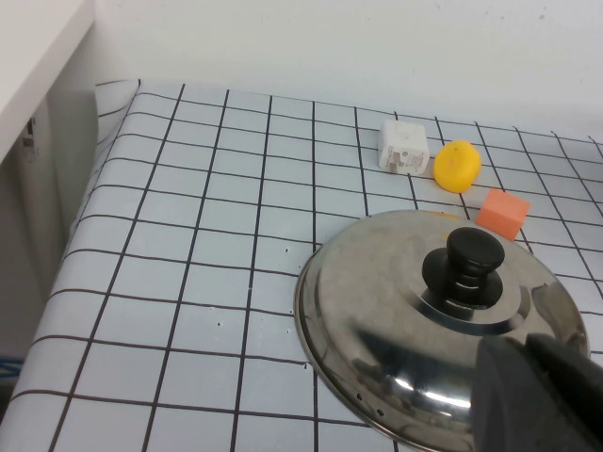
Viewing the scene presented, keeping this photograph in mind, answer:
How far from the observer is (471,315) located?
362 millimetres

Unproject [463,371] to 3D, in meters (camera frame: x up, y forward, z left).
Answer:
(-0.081, 0.336, -0.097)

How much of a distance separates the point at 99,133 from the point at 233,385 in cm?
38.2

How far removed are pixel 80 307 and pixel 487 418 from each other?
0.326 meters

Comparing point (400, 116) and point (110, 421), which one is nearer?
point (110, 421)

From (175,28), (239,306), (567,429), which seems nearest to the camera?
(567,429)

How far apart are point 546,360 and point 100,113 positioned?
0.613 m

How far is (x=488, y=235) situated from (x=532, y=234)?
0.175 meters

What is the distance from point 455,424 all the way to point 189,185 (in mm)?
293

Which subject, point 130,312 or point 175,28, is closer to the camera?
point 130,312

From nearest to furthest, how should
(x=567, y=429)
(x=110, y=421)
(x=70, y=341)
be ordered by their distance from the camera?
1. (x=567, y=429)
2. (x=110, y=421)
3. (x=70, y=341)

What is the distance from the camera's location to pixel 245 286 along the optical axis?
414 millimetres

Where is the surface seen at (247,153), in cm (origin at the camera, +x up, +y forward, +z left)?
(7.9, 55.6, 5.0)

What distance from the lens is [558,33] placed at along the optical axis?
632mm

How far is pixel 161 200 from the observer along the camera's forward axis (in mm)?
478

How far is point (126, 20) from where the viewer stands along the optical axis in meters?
0.612

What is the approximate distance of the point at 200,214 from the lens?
1.547 ft

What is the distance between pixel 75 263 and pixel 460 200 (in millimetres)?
351

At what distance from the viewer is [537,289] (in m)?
0.404

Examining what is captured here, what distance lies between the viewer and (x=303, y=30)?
62.1 centimetres

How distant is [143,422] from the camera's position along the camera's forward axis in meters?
0.321

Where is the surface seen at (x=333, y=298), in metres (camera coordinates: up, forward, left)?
(-0.043, 0.375, -0.023)

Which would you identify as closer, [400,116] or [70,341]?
[70,341]
